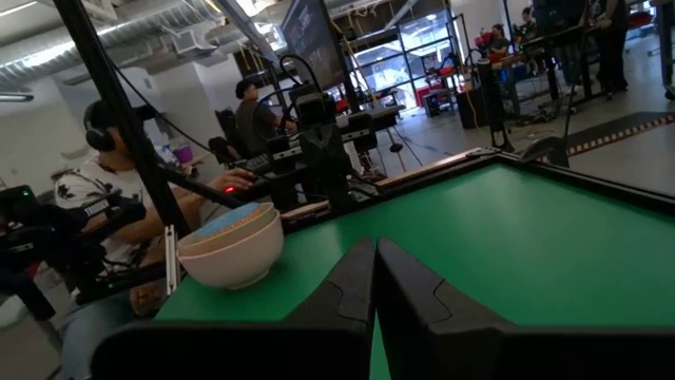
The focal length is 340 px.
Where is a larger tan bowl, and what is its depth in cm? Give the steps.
Pixel: (230, 268)
Endpoints: (196, 279), (283, 238)
Size in the image = sqrt((283 - 196)^2 + (279 - 238)^2) = 96 px
Real size: about 14.6 cm
Depth = focal length * real size / size in the image = 340 * 14.6 / 96 = 51.7 cm
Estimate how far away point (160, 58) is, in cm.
451.1
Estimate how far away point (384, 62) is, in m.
4.771
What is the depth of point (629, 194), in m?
0.439
